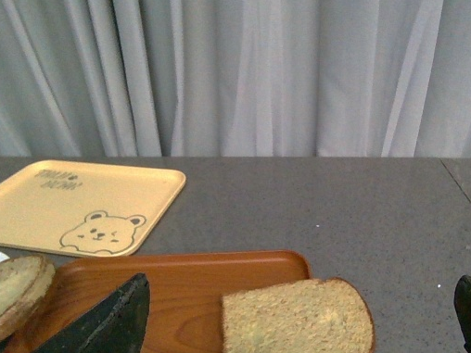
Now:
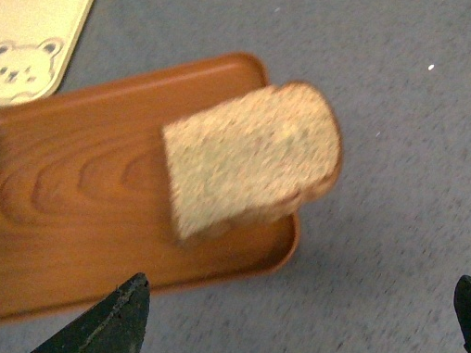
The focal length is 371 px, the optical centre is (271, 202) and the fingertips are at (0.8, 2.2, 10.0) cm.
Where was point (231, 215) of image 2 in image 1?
out of view
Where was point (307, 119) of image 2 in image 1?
[346, 307]
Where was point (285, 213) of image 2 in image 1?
out of view
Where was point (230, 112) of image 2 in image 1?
[282, 293]
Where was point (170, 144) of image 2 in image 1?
[227, 311]
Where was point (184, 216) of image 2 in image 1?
out of view
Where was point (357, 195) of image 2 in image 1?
out of view
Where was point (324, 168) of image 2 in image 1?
[361, 349]
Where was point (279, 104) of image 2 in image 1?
[323, 293]
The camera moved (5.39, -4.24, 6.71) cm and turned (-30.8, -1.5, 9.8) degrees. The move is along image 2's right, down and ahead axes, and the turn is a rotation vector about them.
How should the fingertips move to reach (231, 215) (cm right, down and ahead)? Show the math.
In image 1: out of view, so can't triangulate
Depth ≈ 27.4 cm
Right of the camera = (x - centre x) × depth / focal length = (231 - 271) × 27.4 / 371 = -3.0 cm
Down from the camera = (y - centre y) × depth / focal length = (215 - 202) × 27.4 / 371 = 1.0 cm
From the fingertips = (right, down, depth) - fingertips = (-3.0, 1.0, 27.4) - (0.8, 2.2, 10.0) = (-3.8, -1.2, 17.4) cm
Between the fingers? no
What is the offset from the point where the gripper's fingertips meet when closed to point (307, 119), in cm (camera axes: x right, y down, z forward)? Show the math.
In image 1: (346, 307)
Lens distortion: small
Without the rotation = (346, 307) rotated by (30.8, 1.5, -9.8) degrees = (356, 88)
Parallax in x = 356 - 307 = 49 px
Pixels from centre = 356 - 271 = 85 px
Depth = (focal length × move right - pixels from centre × move ahead) / parallax = (371 × 5.39 - 85 × 6.71) / 49 = (1999.69 - 570.35) / 49 = 1429.34 / 49 = 29.2 cm
Right of the camera = (x - centre x) × depth / focal length = (307 - 271) × 29.2 / 371 = 2.8 cm
Down from the camera = (y - centre y) × depth / focal length = (119 - 202) × 29.2 / 371 = -6.5 cm
From the fingertips = (right, down, depth) - fingertips = (2.8, -6.5, 29.2) - (0.8, 2.2, 10.0) = (2.0, -8.7, 19.2) cm
Between the fingers? no
